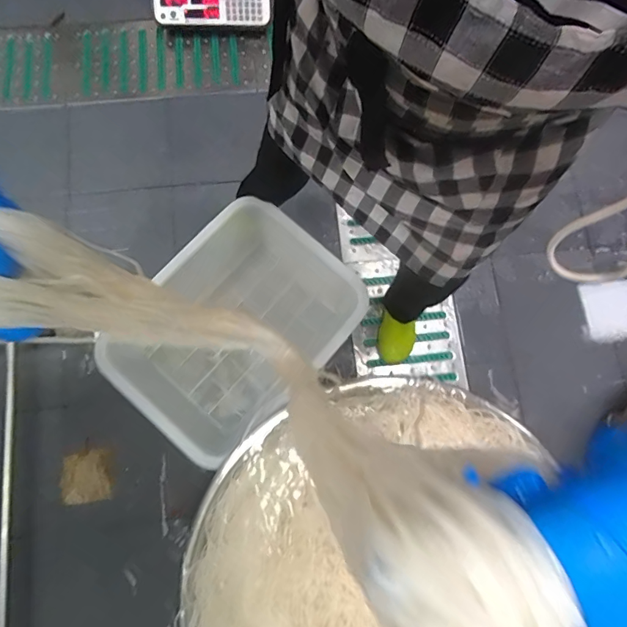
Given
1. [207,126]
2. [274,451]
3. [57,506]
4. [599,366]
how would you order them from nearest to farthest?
1. [274,451]
2. [57,506]
3. [599,366]
4. [207,126]

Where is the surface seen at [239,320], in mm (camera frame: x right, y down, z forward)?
(-81, 8, 481)

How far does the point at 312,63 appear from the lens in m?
0.554

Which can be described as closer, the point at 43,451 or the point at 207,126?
the point at 43,451

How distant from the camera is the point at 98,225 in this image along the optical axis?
128.6 centimetres

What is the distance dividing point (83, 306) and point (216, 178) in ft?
3.740

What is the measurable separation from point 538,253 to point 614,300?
26.4 centimetres

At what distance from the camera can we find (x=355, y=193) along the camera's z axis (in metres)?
0.712

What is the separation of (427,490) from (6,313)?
0.721 feet

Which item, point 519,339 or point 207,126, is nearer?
point 519,339

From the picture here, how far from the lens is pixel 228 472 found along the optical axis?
3.001ft

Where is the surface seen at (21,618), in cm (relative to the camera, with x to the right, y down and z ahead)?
(-63.2, 66.0, 95.0)

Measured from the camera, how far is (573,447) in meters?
1.126

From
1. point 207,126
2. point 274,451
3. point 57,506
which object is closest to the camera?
point 274,451

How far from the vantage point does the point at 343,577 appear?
0.848 metres

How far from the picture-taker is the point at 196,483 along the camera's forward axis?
1147mm

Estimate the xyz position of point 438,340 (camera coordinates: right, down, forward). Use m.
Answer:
(0.342, 0.073, 1.201)

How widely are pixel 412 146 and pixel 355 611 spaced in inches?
32.51

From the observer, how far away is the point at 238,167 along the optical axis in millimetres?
1337

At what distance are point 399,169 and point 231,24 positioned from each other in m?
1.180

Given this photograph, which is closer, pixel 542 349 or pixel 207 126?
pixel 542 349

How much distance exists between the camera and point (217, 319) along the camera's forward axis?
0.465m

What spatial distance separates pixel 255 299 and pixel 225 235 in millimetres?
200
